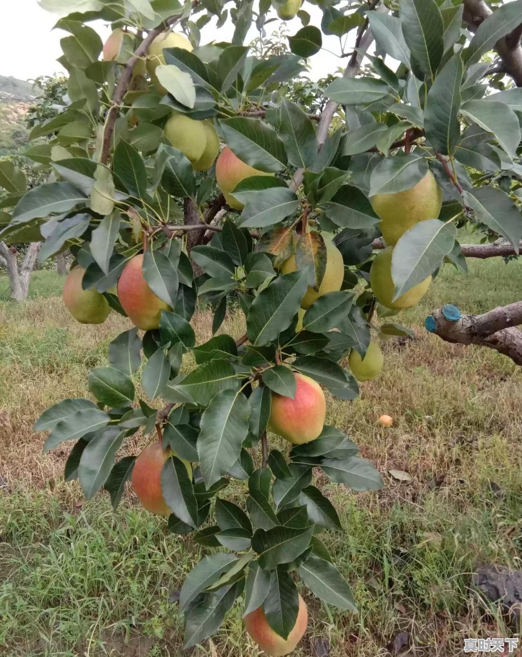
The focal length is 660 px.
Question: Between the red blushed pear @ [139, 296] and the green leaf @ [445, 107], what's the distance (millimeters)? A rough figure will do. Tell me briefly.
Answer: Looks like 413 mm.

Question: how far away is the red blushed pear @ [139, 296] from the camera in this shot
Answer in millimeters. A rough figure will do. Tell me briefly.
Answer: Its depth is about 817 mm.

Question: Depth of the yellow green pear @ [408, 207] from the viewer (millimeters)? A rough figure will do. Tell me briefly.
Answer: It's roughly 736 mm from the lens.

